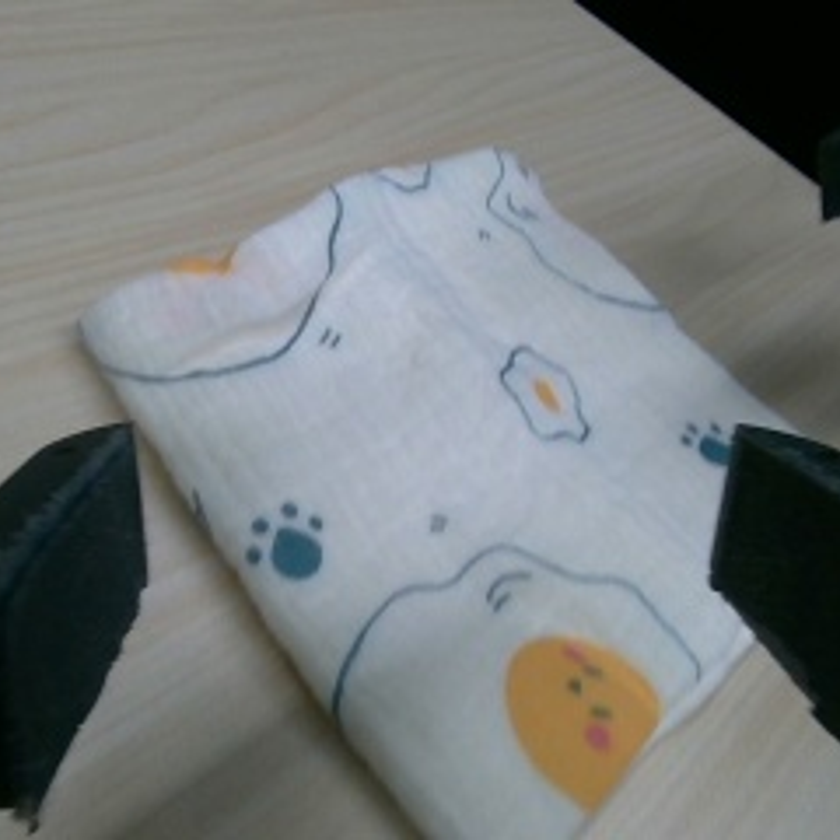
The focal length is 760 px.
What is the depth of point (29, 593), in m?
0.07
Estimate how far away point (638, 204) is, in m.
0.29
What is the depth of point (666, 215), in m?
0.29
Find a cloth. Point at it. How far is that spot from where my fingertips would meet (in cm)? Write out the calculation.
Where the fingertips would meet: at (428, 470), depth ≈ 11.4 cm
Cloth: at (421, 397), depth ≈ 17.6 cm
Forward = object depth - fingertip depth = 17.6 - 11.4 = 6.2 cm
Right of the fingertips ≈ 0.4 cm
Down from the fingertips ≈ -1.3 cm
Total distance = √(forward² + right² + down²) = √(6.2² + 0.4² + (-1.3)²) = 6.3 cm
